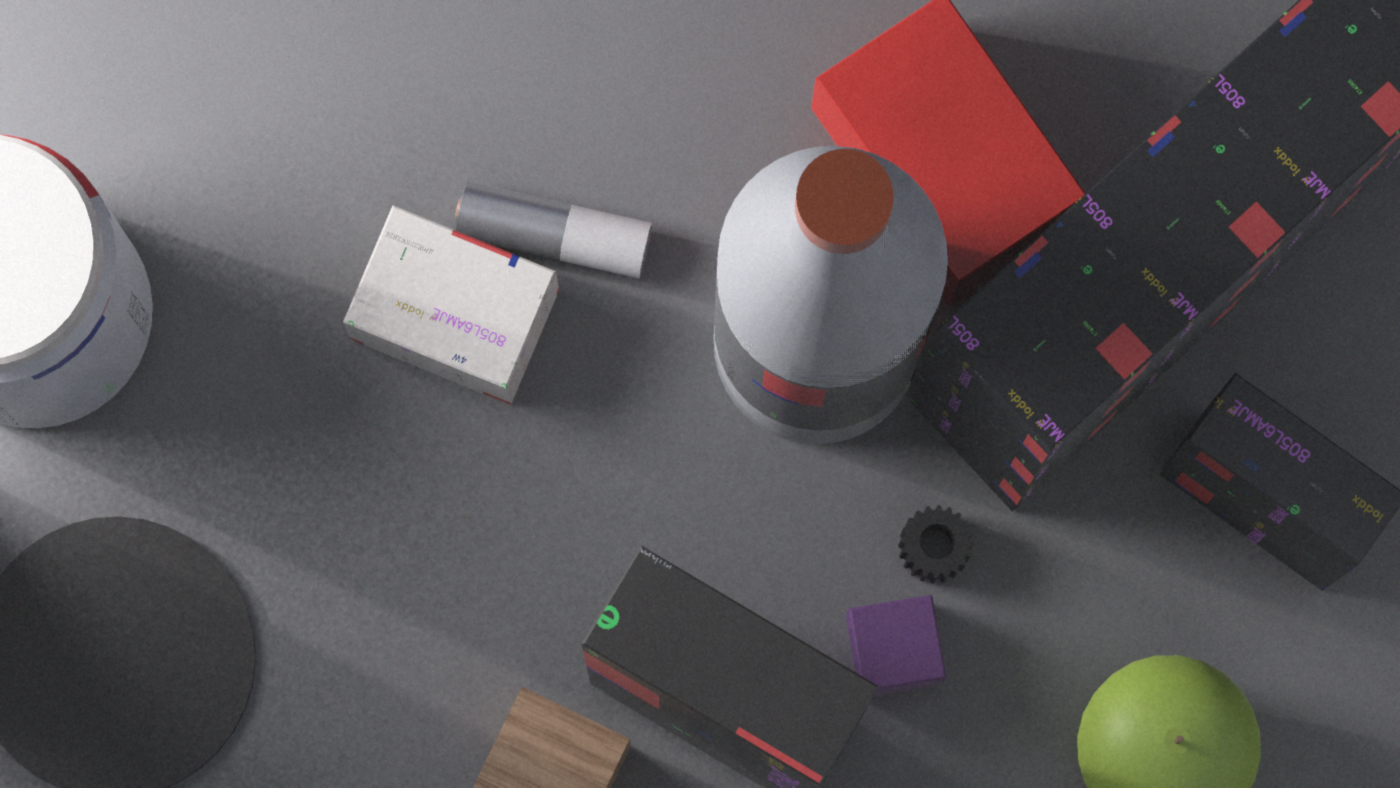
Operator: Along the viewing direction, how far away is the box at (x=1282, y=484)?
Robot: approximately 1.67 m
Operator: Along the viewing direction, how far away is the surface at (x=806, y=692)?
Robot: approximately 1.58 m
Operator: Along the viewing direction, how far away is the surface at (x=867, y=37)?
Robot: approximately 1.79 m
Operator: Along the viewing direction, how far away is the surface at (x=1017, y=486)?
Robot: approximately 1.71 m
Operator: Along the viewing direction, how far away is the surface at (x=69, y=757)?
Robot: approximately 1.75 m
Operator: Along the viewing direction, how far away is the surface at (x=290, y=56)?
Robot: approximately 1.79 m
